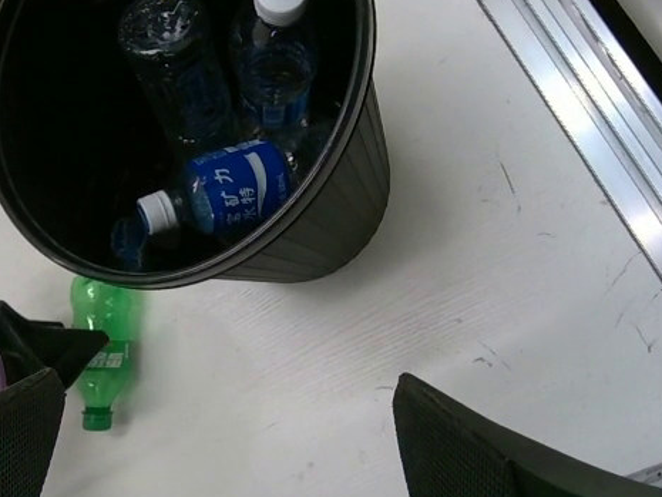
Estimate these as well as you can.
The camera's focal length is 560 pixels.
Is the blue-labelled bottle at pixel <272, 37> on the gripper's line, within 0.7 inches?
[A] No
[B] Yes
Answer: [A]
How distant is the green bottle at pixel <104, 308> from the gripper fingertips?
[A] 32 inches
[B] 17 inches
[C] 9 inches
Answer: [B]
How much more must the gripper move forward for its fingers to be level with the blue-labelled bottle at pixel <272, 37>?
[A] 20 inches
[B] 10 inches
[C] 37 inches
[D] 6 inches
Answer: [B]
